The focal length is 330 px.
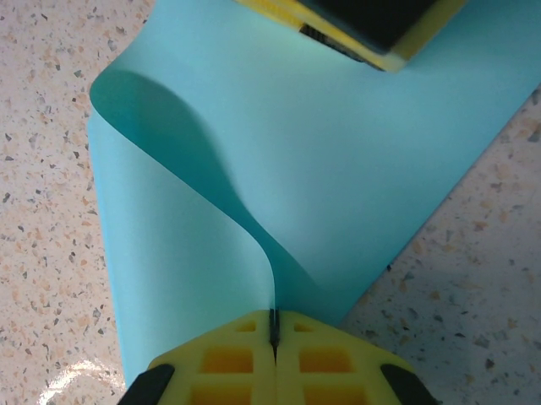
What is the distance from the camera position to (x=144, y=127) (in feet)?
0.336

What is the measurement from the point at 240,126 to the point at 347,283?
0.053 m

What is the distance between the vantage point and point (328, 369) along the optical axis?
72mm

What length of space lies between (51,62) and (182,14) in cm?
5.2

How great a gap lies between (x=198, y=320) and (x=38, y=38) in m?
0.110

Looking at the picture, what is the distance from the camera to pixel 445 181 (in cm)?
8.2

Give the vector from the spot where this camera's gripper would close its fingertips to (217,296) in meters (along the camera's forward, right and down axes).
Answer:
(0.006, -0.017, -0.008)

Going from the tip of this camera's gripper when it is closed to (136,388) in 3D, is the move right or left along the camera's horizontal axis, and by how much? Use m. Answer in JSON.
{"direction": "left", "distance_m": 0.025}

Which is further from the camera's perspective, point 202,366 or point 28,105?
point 28,105

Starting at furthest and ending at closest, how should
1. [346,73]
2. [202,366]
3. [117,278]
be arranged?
[117,278] → [346,73] → [202,366]

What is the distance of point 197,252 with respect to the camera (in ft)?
0.325

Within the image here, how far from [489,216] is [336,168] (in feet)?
0.127

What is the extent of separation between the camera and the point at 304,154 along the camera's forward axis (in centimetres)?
9.0

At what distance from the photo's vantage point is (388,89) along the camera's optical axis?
0.274 ft

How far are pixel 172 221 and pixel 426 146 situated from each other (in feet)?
0.243

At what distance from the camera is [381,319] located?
0.088m

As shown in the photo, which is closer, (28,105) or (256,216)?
(256,216)

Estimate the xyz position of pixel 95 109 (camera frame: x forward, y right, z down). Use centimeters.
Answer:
(10.4, -5.6, -3.1)

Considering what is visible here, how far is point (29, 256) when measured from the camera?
0.119m

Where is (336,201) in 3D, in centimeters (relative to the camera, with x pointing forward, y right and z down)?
(8.9, 1.7, -0.1)

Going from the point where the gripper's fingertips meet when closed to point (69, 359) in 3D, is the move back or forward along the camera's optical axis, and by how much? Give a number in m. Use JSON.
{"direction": "forward", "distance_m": 0.024}

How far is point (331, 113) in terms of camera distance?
0.088m

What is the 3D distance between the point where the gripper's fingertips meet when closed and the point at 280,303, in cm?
0.7

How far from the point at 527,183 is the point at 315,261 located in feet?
0.178

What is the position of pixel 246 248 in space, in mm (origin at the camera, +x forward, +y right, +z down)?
(95, -7, 12)

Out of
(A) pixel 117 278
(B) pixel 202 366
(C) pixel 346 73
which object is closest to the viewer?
(B) pixel 202 366
